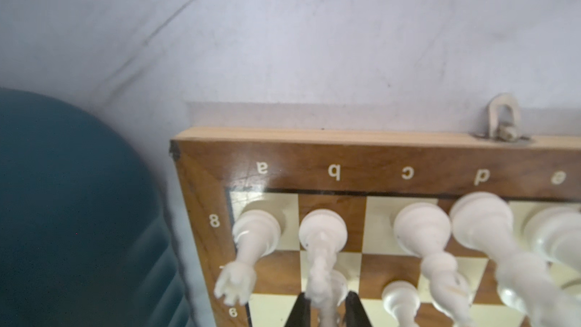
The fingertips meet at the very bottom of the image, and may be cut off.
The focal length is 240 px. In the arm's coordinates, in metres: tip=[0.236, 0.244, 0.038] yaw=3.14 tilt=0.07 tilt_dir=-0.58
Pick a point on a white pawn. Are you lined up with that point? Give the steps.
White pawn: pixel (328, 324)
Going straight down, the gripper lands at: (323, 305)
Error right in the image: about 0.003 m
Error up in the image: about 0.004 m
Image right, in the arm's axes = (cos(yaw), sin(yaw)) = (cos(3.14), sin(3.14)) = (-1.000, 0.002)
Image up, in the arm's axes = (-sin(yaw), cos(yaw)) = (-0.002, -1.000)
Move = error right * image right + error up * image up = 0.003 * (-1.000, 0.002) + 0.004 * (-0.002, -1.000) = (-0.003, -0.004) m
Goal = tip + move = (0.236, 0.244) + (-0.003, -0.004) = (0.233, 0.240) m
Distance to move = sqrt((-0.003)^2 + (-0.004)^2) = 0.005 m
Lined up (within 0.02 m)? 0.005 < 0.02, so yes
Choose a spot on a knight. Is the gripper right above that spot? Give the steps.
Knight: pixel (322, 248)
Going straight down, the gripper lands at: (323, 305)
Error right in the image: about 0.001 m
Error up in the image: about 0.032 m
Image right, in the arm's axes = (cos(yaw), sin(yaw)) = (cos(3.14), sin(3.14)) = (-1.000, 0.002)
Image up, in the arm's axes = (-sin(yaw), cos(yaw)) = (-0.002, -1.000)
Move = error right * image right + error up * image up = 0.001 * (-1.000, 0.002) + 0.032 * (-0.002, -1.000) = (-0.001, -0.032) m
Goal = tip + move = (0.236, 0.244) + (-0.001, -0.032) = (0.235, 0.212) m
Distance to move = sqrt((-0.001)^2 + (-0.032)^2) = 0.032 m
Lined up (within 0.02 m)? 0.032 >= 0.02, so no
